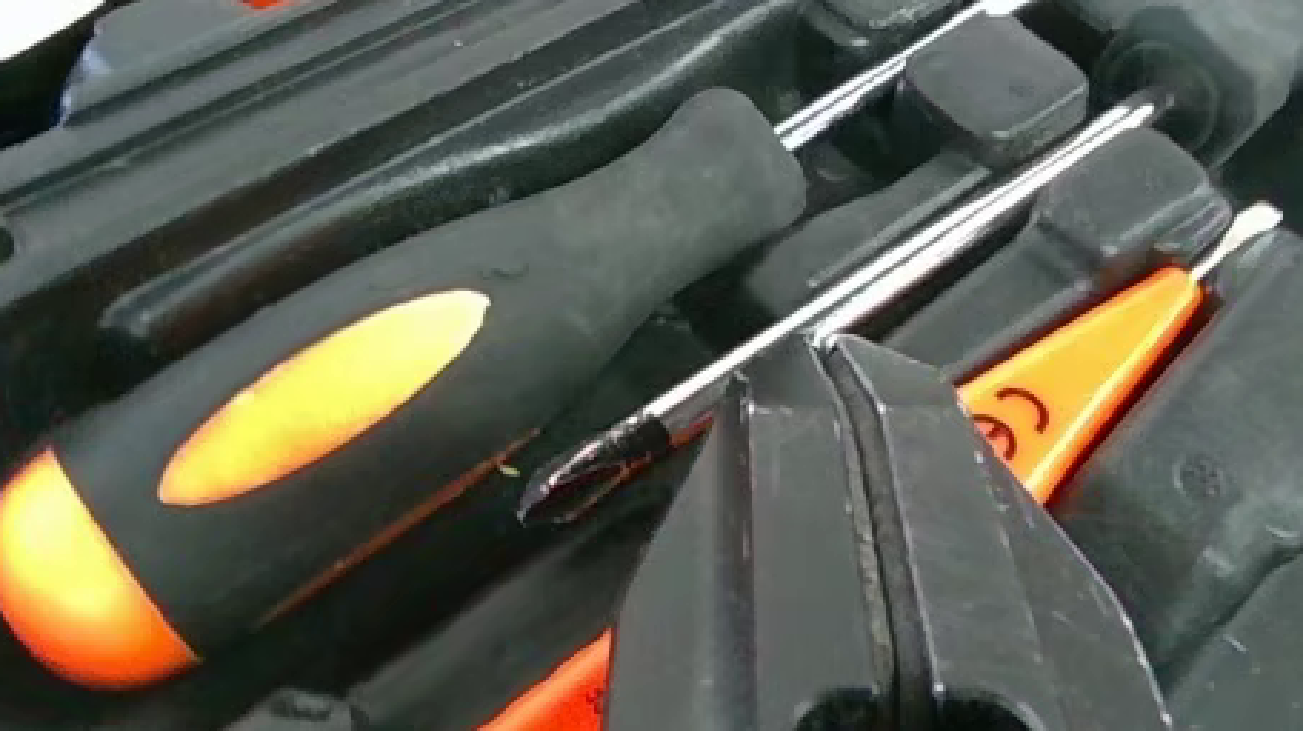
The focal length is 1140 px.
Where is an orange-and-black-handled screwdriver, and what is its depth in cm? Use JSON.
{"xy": [192, 506], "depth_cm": 9.2}
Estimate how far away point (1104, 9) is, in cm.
15.5
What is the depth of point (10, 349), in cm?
9.8
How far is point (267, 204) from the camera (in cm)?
11.1
